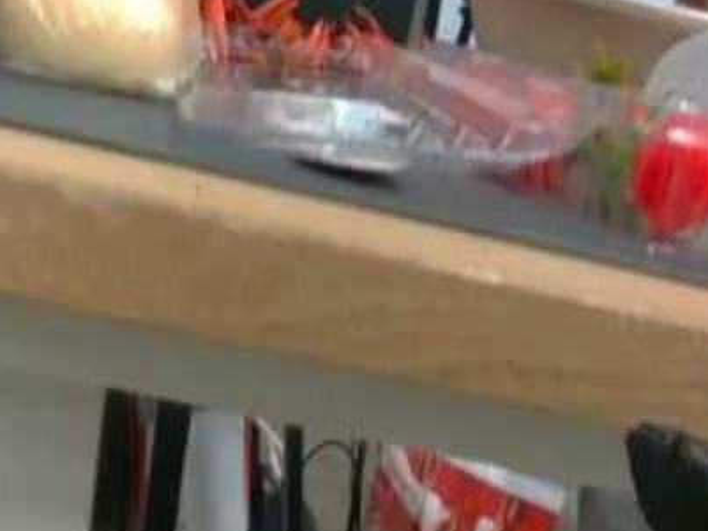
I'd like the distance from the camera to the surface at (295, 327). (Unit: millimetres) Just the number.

185

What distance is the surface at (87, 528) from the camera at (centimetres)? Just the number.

87.1

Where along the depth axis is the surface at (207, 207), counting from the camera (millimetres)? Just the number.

180

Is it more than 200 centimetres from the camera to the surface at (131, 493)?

No.

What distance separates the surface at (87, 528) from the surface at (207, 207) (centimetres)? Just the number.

76.7

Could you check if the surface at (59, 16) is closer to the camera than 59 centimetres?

Yes.

